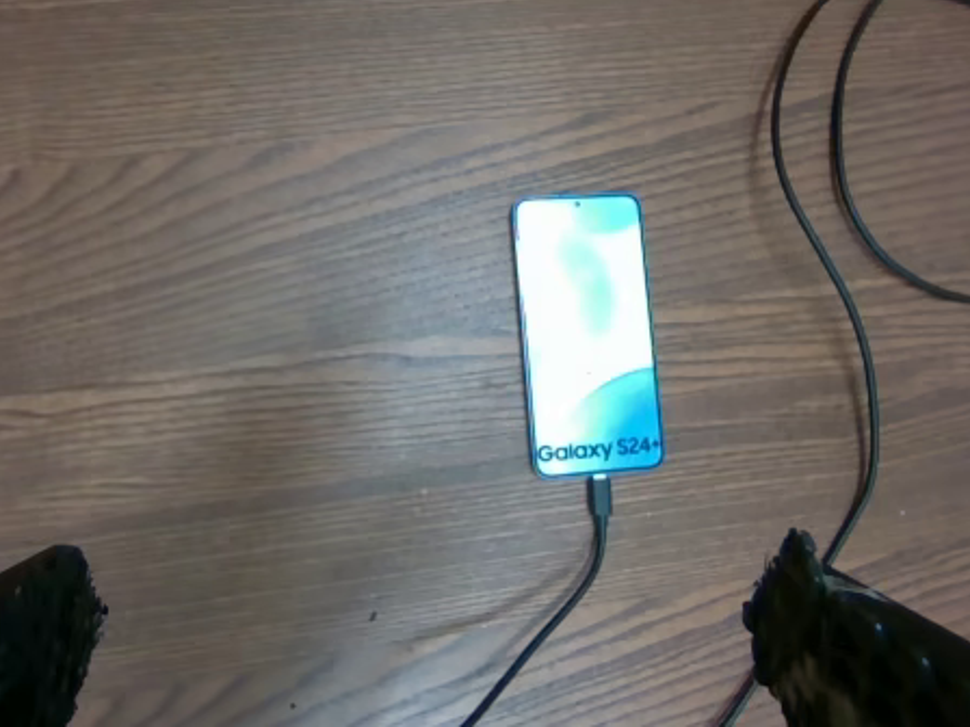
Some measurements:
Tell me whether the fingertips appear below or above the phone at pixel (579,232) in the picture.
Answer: below
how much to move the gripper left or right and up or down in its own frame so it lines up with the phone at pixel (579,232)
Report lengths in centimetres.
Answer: right: 8.0 cm / down: 5.0 cm
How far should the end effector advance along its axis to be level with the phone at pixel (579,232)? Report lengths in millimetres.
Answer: 317 mm
